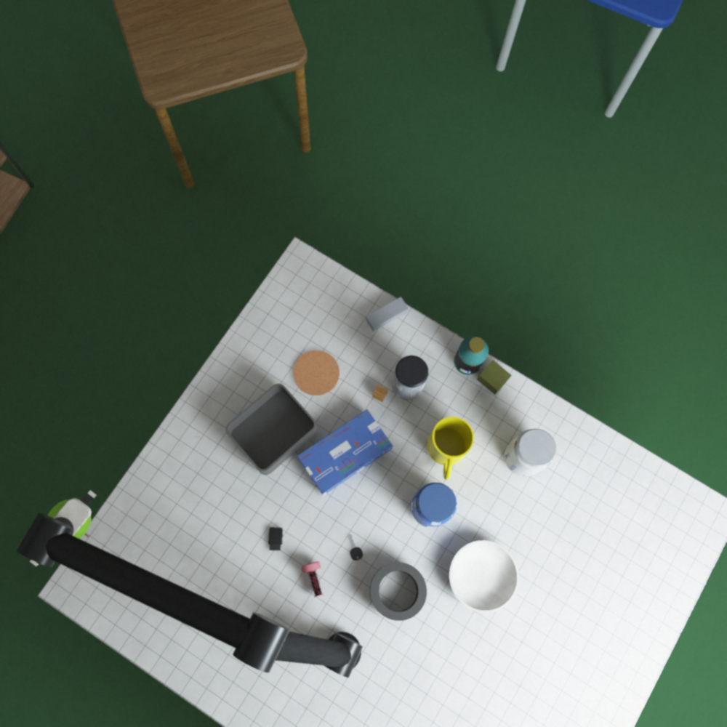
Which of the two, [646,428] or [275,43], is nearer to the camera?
[275,43]

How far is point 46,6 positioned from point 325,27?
0.916 metres

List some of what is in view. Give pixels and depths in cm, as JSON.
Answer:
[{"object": "block", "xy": [493, 377], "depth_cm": 167.9}, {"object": "key", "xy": [355, 549], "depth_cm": 161.6}]

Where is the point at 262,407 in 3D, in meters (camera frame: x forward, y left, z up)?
(1.688, 0.209, -0.091)

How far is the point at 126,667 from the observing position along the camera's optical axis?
84.25 inches

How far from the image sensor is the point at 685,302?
2442mm

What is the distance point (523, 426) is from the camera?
169.2cm

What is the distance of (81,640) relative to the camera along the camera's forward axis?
215.5cm

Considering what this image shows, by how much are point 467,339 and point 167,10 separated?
1243 mm

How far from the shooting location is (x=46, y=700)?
6.939 feet

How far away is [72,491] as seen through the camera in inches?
88.82

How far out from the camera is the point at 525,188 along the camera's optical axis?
2.528 meters

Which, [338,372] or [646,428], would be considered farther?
[646,428]

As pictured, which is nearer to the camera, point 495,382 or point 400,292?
point 495,382

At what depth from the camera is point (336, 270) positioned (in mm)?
1774

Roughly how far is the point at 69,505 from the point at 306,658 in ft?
1.498

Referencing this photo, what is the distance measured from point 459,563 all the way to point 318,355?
51.4 cm

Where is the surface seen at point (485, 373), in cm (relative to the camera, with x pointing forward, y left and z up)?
(168.1, -25.2, -2.0)
